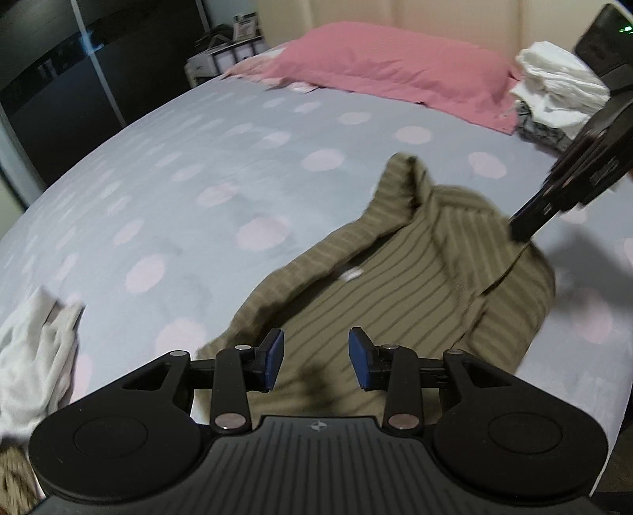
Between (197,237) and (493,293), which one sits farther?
(197,237)

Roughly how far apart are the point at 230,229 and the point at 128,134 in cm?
99.3

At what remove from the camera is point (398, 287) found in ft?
0.737

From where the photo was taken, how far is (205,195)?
1.522 feet

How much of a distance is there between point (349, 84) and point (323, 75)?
0.322 ft

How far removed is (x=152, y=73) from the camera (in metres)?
1.582

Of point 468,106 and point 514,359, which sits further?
point 468,106

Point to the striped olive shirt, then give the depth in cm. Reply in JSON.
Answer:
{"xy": [415, 285], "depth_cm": 22.2}

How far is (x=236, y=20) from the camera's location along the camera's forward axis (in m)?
1.412

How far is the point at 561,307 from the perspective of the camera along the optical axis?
0.228m

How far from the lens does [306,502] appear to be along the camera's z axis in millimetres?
38

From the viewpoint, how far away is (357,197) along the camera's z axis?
1.265 feet

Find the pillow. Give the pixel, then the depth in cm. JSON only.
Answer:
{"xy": [392, 67], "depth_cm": 59.4}

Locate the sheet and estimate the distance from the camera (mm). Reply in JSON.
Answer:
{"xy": [190, 186], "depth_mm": 494}

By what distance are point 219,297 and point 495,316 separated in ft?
0.896

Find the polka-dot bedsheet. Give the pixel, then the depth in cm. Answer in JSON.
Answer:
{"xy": [198, 159], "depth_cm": 57.0}

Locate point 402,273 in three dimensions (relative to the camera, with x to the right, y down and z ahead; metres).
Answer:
(0.068, 0.007, 0.236)

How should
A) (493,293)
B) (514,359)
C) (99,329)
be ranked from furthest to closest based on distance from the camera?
(99,329) → (493,293) → (514,359)

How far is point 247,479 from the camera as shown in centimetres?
4.3

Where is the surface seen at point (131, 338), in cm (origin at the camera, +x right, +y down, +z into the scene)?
(-22.7, 8.9, 29.5)

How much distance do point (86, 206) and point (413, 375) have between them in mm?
835
